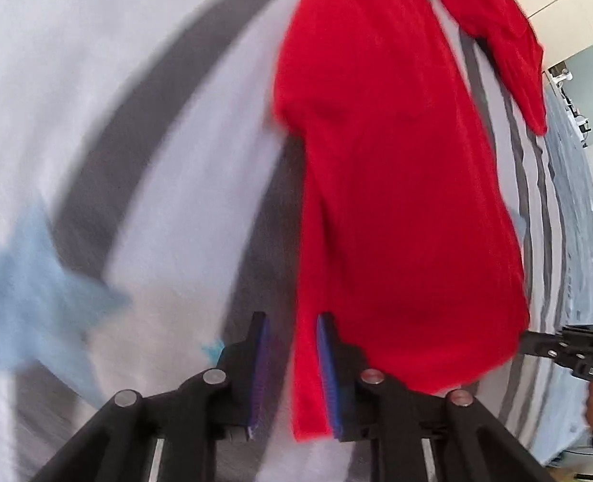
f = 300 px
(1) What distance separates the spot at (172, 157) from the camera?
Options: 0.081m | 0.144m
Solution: 0.144m
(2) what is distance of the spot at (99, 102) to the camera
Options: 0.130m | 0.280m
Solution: 0.130m
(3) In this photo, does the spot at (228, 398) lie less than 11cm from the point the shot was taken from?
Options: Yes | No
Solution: Yes
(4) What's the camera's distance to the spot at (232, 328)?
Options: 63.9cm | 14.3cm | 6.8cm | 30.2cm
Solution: 14.3cm
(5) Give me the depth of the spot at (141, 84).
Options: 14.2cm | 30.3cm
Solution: 14.2cm
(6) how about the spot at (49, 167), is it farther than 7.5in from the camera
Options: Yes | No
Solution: No
